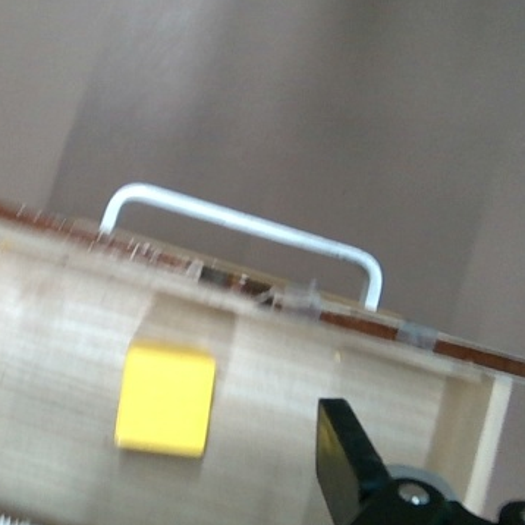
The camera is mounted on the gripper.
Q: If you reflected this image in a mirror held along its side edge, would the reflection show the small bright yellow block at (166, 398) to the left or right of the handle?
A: right
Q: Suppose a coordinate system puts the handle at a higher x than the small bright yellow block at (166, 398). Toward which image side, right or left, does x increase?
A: right
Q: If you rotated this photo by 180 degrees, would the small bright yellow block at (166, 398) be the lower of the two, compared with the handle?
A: no
